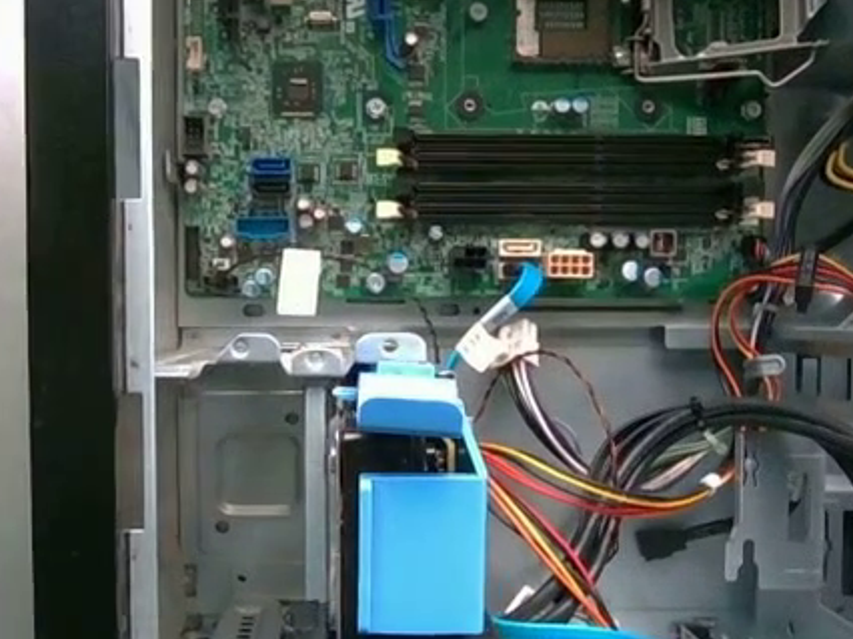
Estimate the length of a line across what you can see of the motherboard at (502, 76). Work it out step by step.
Real size ≈ 23.8 cm
Edge pixels: (183, 76), (775, 76)
Size in pixels = 775 - 183 = 592 px
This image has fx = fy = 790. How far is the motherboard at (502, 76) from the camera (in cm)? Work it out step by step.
Distance from the camera = focal length * real size / size in pixels = 790 * 23.8 / 592 = 31.8 cm
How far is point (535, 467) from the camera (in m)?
0.279
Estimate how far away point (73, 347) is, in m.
0.174
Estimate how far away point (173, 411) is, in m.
0.340
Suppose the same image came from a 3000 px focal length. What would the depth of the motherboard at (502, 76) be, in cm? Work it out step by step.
Distance from the camera = focal length * real size / size in pixels = 3000 * 23.8 / 592 = 120.6 cm
